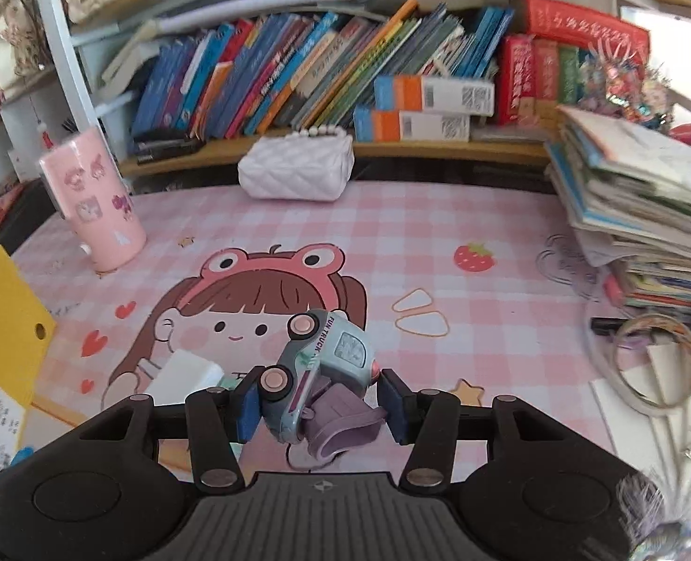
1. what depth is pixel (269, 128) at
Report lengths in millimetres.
502
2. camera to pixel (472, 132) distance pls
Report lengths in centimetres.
39.6
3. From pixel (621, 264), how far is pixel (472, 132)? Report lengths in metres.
0.250
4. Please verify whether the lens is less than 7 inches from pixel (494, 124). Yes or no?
no
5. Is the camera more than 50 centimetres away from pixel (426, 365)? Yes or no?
no
